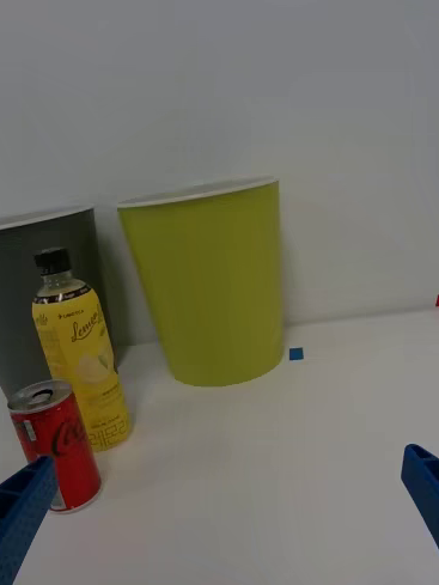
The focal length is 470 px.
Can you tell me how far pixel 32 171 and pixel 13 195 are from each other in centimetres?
4.9

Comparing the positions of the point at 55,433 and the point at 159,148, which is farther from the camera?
the point at 159,148

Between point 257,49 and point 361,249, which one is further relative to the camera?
point 361,249

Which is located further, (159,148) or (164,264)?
(159,148)

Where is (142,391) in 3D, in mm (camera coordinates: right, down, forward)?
(-98, 128, 595)

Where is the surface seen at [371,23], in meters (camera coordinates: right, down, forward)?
(0.183, -0.324, 0.582)

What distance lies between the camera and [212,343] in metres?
0.554

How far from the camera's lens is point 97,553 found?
344mm

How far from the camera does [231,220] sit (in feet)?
1.645

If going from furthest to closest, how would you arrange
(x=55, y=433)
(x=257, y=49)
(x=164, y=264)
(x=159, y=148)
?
(x=159, y=148) → (x=257, y=49) → (x=164, y=264) → (x=55, y=433)

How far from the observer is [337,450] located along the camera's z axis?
1.367 ft

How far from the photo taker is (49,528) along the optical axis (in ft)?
1.244

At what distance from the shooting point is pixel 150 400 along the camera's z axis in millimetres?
569

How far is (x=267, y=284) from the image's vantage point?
55.6 cm

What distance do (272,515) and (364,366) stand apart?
0.261 m

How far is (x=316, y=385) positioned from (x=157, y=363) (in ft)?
0.807

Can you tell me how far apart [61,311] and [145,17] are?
402mm

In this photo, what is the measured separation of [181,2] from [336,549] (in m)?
0.616

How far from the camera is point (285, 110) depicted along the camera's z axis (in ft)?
2.060

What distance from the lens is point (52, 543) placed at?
361mm

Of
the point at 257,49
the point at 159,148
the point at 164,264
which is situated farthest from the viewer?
the point at 159,148

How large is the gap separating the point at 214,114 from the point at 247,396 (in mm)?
372

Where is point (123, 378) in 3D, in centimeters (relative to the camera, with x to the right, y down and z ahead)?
(-13.2, 12.0, 64.6)
